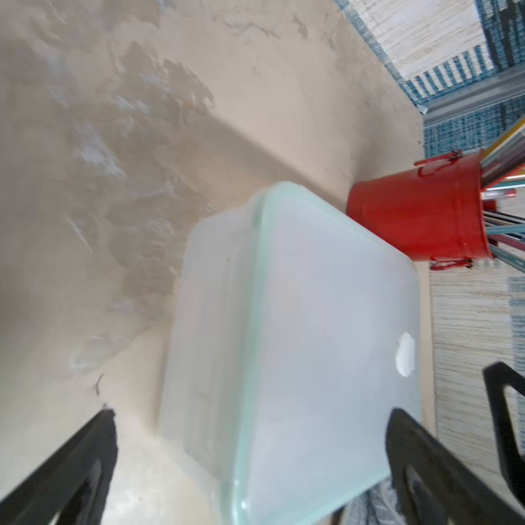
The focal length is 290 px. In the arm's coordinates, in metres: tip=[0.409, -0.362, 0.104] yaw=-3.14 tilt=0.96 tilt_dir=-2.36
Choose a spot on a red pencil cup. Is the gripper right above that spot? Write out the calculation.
Red pencil cup: at (420, 206)
Spot straight below the gripper: (141, 376)
Gap right in the picture ≈ 0.226 m
Gap up in the picture ≈ 0.117 m
Picture right, in the arm's axes = (cos(yaw), sin(yaw)) = (cos(-3.14), sin(-3.14)) = (-1.000, -0.002)
Picture up, in the arm's axes = (-sin(yaw), cos(yaw)) = (0.002, -1.000)
Move = gap right × picture right + gap up × picture up = 0.226 × (-1.000, -0.002) + 0.117 × (0.002, -1.000) = (-0.226, -0.117) m
Goal = tip + move = (0.409, -0.362) + (-0.226, -0.117) = (0.183, -0.479) m
Distance to move = √((-0.226)² + (-0.117)²) = 0.254 m
Lined up (within 0.02 m)? 0.254 ≥ 0.02, so no
